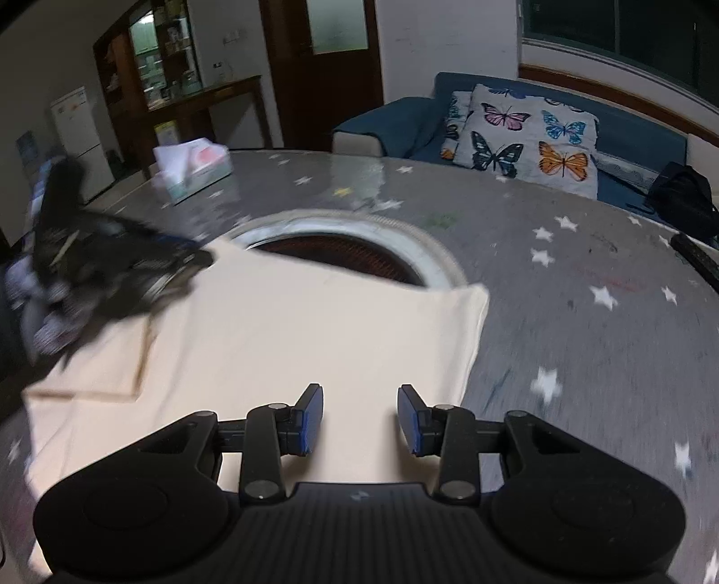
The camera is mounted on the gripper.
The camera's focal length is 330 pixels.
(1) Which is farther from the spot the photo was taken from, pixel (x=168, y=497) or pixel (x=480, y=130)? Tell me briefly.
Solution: Pixel (x=480, y=130), I'd say.
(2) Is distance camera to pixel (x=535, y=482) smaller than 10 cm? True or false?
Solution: true
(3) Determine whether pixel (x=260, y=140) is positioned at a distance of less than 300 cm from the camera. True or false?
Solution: true
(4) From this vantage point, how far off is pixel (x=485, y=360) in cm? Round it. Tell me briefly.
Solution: Roughly 21 cm from the viewpoint.
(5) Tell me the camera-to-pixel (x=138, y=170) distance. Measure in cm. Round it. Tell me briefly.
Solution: 324 cm.
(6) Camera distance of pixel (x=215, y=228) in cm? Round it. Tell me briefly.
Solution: Depth: 37 cm.
